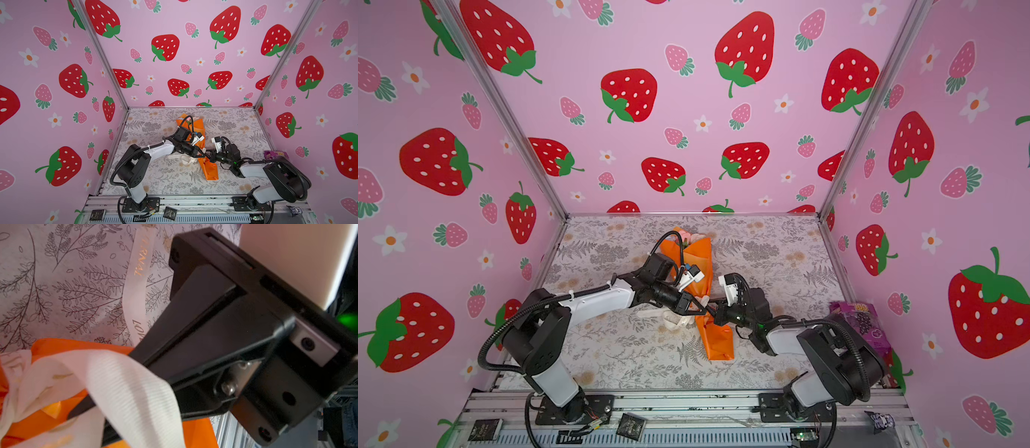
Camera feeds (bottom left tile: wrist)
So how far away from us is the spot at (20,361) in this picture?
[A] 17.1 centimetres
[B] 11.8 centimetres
B
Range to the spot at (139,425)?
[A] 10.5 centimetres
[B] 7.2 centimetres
B
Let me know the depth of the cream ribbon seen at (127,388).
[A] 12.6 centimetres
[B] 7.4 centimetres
B
